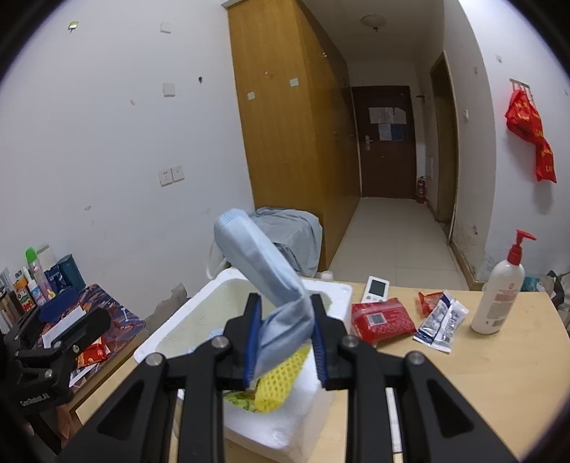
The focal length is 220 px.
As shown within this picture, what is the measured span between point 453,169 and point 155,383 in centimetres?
304.6

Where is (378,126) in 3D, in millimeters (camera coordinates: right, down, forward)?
(1598, -1834, 3281)

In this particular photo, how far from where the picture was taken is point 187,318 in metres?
0.216

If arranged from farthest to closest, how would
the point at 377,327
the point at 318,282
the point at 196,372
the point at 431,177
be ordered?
the point at 431,177 > the point at 377,327 > the point at 318,282 > the point at 196,372

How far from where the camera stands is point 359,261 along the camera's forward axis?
1960 mm

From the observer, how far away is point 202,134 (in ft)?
4.167

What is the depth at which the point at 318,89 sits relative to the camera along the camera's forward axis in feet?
5.004

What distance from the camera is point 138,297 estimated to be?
0.916m

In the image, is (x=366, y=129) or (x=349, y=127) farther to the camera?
(x=366, y=129)

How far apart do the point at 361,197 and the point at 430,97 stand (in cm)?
220.6

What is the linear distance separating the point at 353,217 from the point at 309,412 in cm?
306.5

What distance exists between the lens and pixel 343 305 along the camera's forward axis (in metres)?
0.201

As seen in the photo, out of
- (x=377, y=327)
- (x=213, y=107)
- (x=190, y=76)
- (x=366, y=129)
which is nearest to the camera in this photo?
(x=377, y=327)

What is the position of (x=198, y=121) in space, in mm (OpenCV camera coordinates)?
(-550, -719, 1229)

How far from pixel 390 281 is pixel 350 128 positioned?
2298mm

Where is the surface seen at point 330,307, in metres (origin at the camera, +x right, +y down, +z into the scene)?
(0.044, 0.074, 0.205)

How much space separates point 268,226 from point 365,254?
1.053 meters

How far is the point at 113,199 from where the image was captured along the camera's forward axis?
0.793m

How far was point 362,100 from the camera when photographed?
320.6 centimetres

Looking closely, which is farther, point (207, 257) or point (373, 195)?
point (373, 195)

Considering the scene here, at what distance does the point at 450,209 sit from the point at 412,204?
983mm

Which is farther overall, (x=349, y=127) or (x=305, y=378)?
(x=349, y=127)

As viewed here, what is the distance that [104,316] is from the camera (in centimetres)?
10.5
